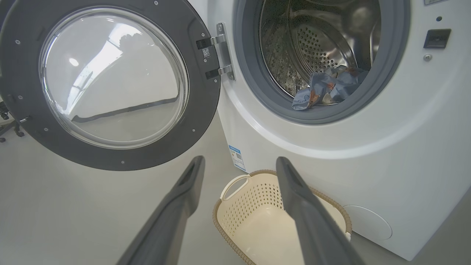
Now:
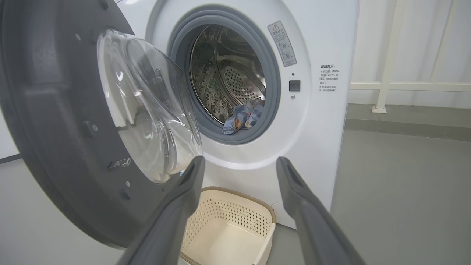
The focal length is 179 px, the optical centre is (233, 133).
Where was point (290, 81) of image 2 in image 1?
[430, 32]
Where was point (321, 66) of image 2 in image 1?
out of view
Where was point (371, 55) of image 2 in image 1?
out of view
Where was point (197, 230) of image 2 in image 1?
[250, 213]
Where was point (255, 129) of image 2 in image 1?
[346, 105]
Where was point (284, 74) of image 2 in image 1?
[421, 18]
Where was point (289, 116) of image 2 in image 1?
[412, 89]
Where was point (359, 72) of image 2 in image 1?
out of view
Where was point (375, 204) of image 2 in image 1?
out of view
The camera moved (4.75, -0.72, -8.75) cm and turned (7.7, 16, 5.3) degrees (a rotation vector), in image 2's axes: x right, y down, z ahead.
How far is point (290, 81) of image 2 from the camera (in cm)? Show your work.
Match in image 1: (430, 32)
Lens distortion: too large to triangulate
Estimated depth ≈ 36.1 cm
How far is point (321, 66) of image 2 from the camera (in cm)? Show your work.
Match in image 1: out of view, so can't triangulate
Estimated depth ≈ 30.6 cm
